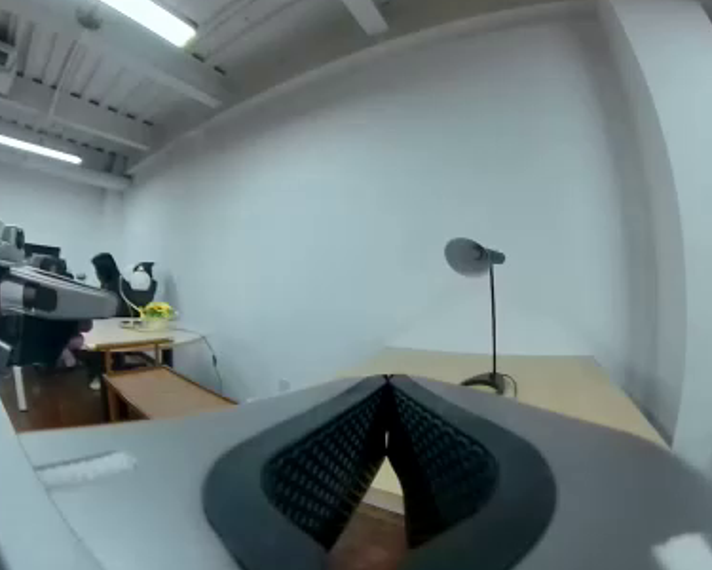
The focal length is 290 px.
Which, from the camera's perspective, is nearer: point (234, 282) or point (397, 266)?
point (397, 266)

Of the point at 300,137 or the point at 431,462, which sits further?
the point at 300,137

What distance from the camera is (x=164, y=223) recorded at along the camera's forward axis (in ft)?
8.483

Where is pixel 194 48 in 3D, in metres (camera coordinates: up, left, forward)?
(1.661, 1.261, 1.555)

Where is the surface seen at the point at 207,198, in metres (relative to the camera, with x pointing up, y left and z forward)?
(0.661, 1.214, 2.149)

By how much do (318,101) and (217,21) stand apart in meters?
0.925

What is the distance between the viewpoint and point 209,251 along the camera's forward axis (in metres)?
2.142

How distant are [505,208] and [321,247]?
3.213 ft

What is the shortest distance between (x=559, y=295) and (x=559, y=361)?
0.277m

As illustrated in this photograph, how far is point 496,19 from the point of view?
0.933 m

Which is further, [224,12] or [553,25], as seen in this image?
[224,12]

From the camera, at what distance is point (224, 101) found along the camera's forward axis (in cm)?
192.2

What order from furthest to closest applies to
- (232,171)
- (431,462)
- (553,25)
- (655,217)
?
(232,171) > (553,25) > (655,217) > (431,462)

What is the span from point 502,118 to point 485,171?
10.60 inches

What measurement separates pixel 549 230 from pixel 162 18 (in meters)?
2.005

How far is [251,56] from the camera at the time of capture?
166.9 cm

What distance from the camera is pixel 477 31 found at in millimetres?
1026

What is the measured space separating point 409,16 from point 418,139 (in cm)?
75.9

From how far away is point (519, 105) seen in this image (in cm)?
99.0

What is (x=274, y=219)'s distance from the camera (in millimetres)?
1763

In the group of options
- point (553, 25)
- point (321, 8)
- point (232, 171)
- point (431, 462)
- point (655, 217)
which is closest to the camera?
point (431, 462)

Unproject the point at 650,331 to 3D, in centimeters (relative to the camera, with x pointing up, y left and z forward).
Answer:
(-23.3, -111.4, 78.0)

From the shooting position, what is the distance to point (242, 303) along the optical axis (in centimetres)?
195.9
